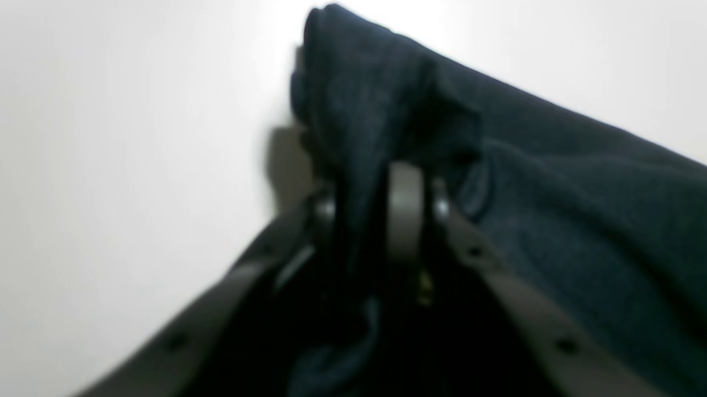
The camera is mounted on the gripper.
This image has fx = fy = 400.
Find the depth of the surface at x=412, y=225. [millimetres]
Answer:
98
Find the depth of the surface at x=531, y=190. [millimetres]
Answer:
140
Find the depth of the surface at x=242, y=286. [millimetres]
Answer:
77
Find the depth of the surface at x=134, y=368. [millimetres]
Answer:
58
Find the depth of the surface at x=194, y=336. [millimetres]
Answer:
64
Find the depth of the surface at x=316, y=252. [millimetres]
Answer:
92
